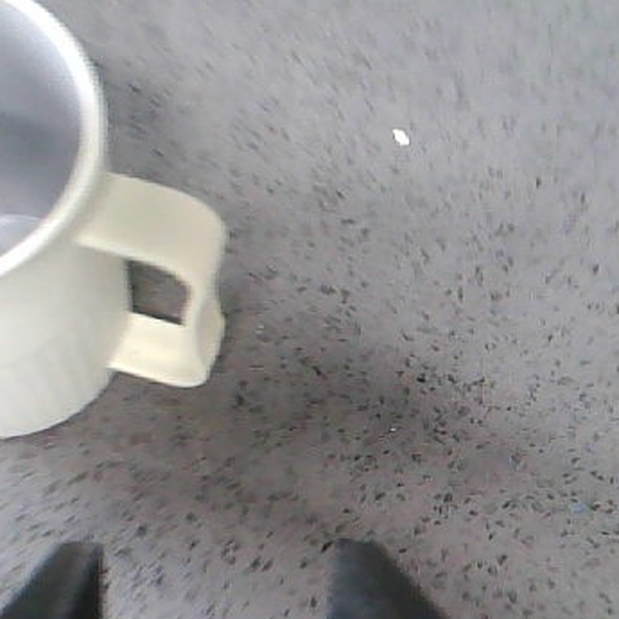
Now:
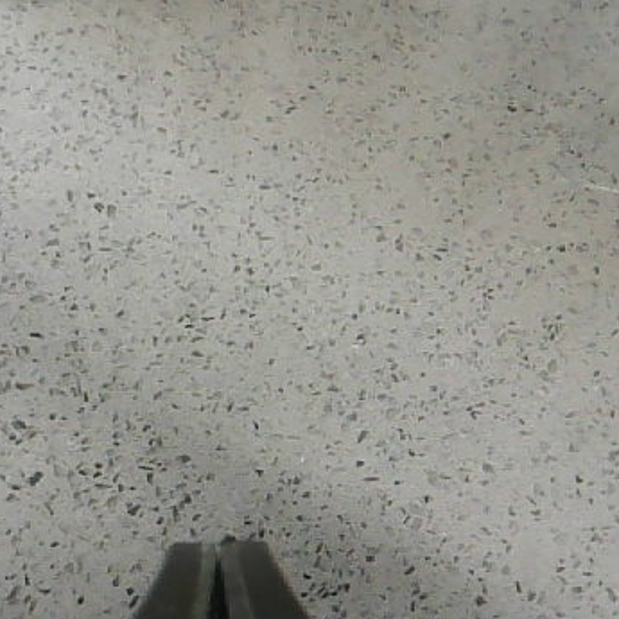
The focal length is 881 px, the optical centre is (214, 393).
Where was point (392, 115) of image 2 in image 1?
[435, 543]
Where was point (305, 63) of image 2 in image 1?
[335, 485]
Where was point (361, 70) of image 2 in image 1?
[397, 485]
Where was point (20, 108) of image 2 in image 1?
hidden
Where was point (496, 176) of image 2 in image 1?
[557, 612]
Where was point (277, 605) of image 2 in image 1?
on the gripper
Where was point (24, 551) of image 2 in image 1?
out of view
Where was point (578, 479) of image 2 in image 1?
out of view
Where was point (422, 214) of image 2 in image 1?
out of view
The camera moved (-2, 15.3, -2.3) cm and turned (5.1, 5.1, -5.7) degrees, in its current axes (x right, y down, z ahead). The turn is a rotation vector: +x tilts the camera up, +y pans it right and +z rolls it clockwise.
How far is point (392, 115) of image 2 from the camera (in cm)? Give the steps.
Match in image 1: (435, 543)
Lens distortion: small
With the camera's turn undone = (435, 543) rotated by (-5.1, -5.1, 5.7) degrees = (337, 639)
Parallax in y = 639 - 115 = 524 px
Pixels from centre = 639 - 393 = 246 px
Depth = (focal length * move down - pixels from centre * move ahead) / parallax = (881 * 15.3 - 246 * (-2.3)) / 524 = (13479.3 - (-565.8)) / 524 = 14045.1 / 524 = 26.8 cm
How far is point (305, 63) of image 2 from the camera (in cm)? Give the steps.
Match in image 1: (335, 485)
Lens distortion: small
With the camera's turn undone = (335, 485) rotated by (-5.1, -5.1, 5.7) degrees = (243, 572)
Parallax in y = 572 - 63 = 509 px
Pixels from centre = 572 - 393 = 179 px
Depth = (focal length * move down - pixels from centre * move ahead) / parallax = (881 * 15.3 - 179 * (-2.3)) / 509 = (13479.3 - (-411.7)) / 509 = 13891 / 509 = 27.3 cm
